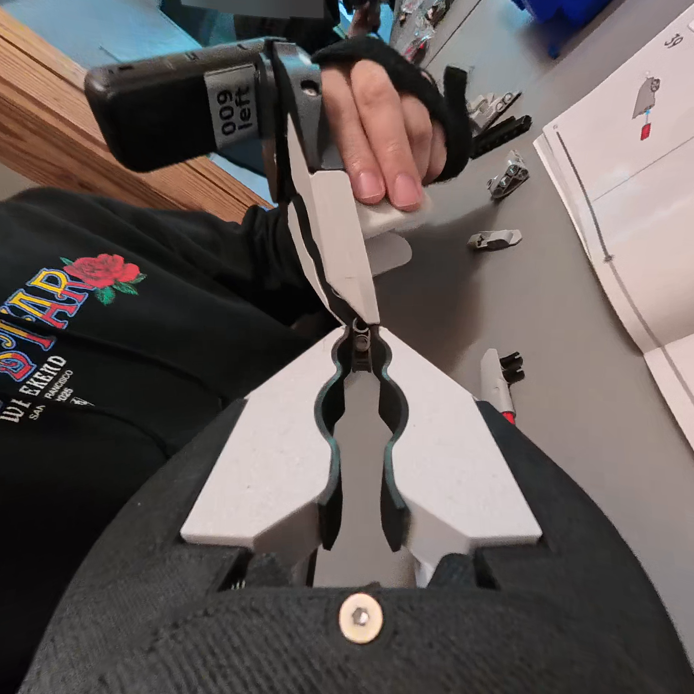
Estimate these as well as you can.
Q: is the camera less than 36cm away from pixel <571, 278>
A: yep
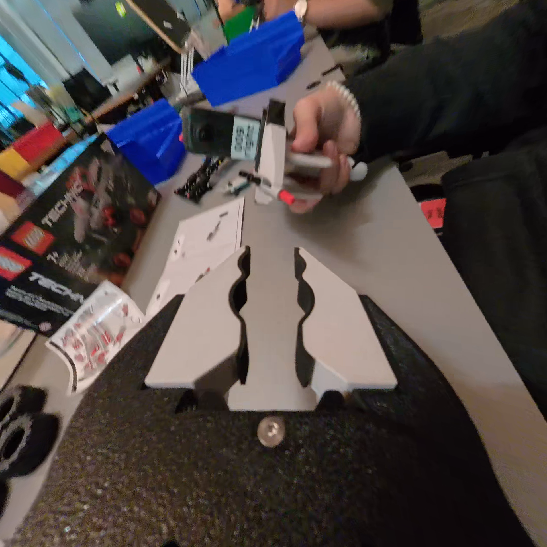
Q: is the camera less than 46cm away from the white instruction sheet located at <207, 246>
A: yep
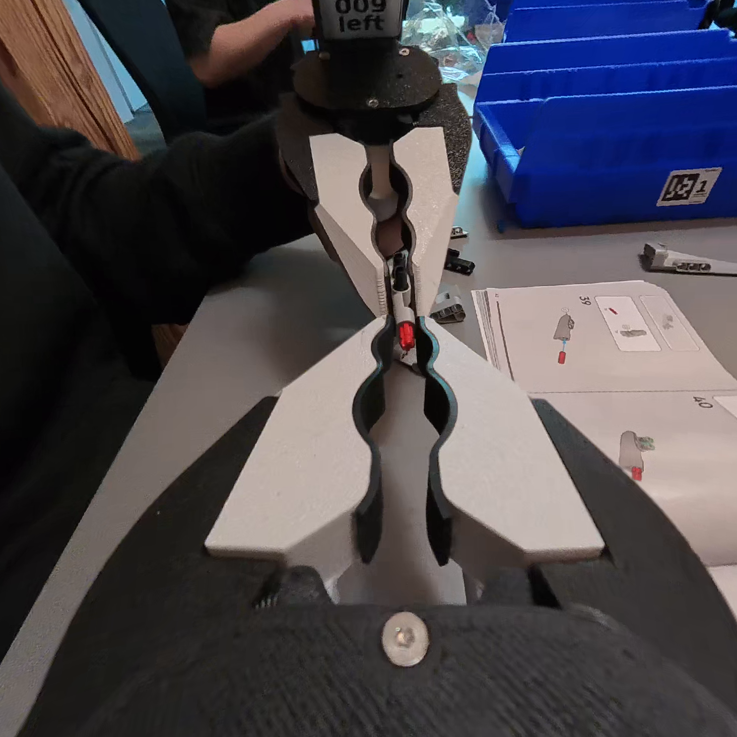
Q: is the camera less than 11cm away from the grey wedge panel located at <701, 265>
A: nope
